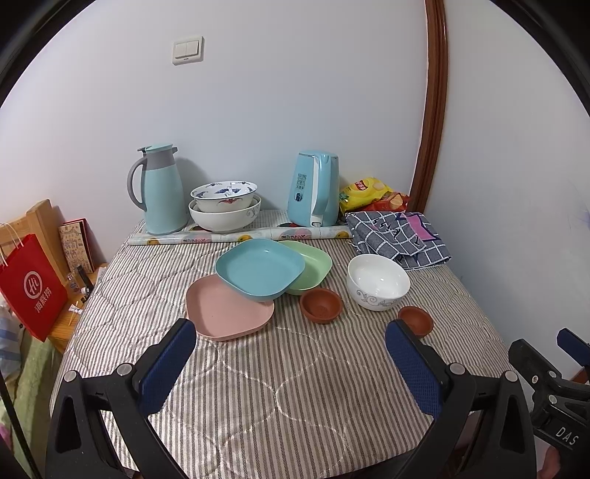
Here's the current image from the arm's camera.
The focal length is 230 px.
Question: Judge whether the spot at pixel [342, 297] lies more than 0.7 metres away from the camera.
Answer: No

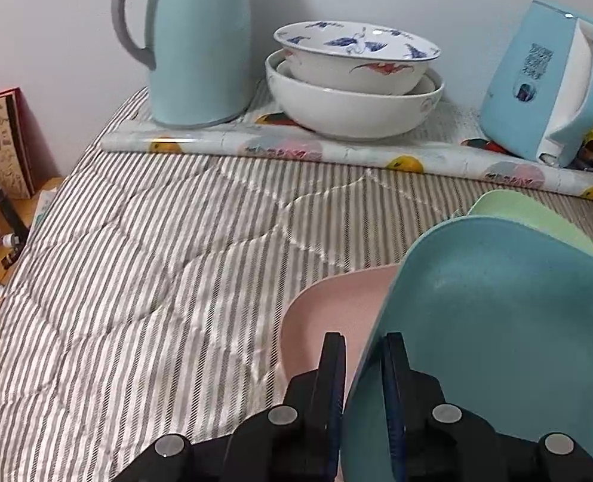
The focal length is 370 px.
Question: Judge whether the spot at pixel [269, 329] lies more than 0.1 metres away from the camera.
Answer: Yes

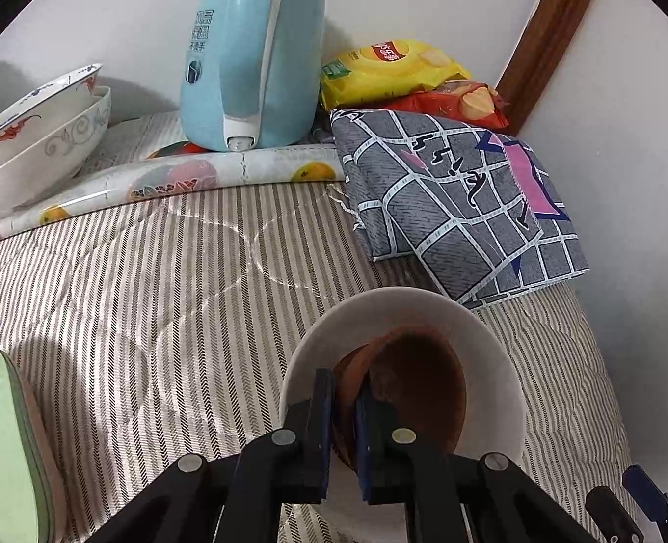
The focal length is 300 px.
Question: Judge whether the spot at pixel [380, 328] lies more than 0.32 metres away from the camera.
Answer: No

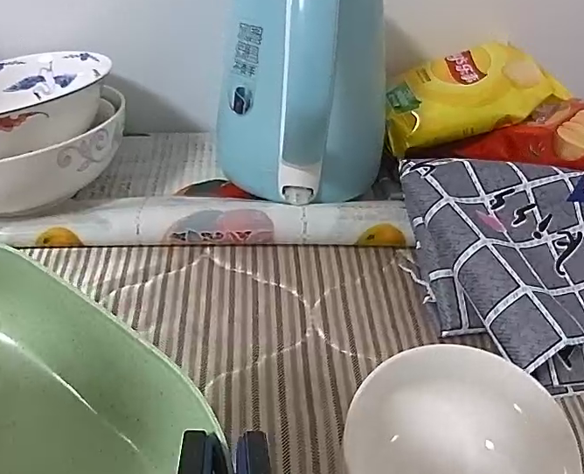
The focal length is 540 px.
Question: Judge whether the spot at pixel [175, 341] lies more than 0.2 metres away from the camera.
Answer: Yes

